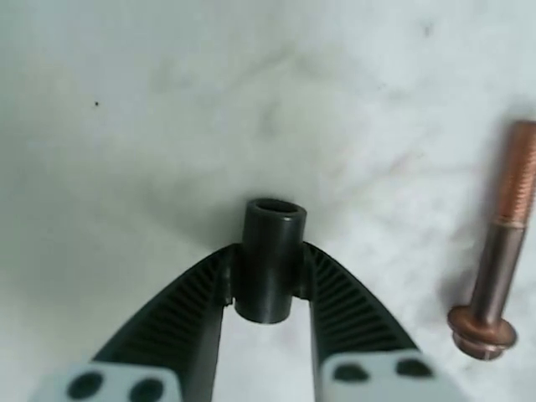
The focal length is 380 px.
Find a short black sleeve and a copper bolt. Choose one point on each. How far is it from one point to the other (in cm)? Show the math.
Short black sleeve: pixel (275, 219), depth ≈ 10.7 cm
Copper bolt: pixel (500, 243), depth ≈ 11.2 cm
Difference across the image ≈ 6.7 cm
Depth difference = 11.2 - 10.7 = 0.5 cm
Distance = √(difference across the image² + depth difference²) = √(6.7² + 0.5²) = 6.7 cm
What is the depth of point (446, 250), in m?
0.120
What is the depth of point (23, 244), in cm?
12.6
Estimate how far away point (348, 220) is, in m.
0.117
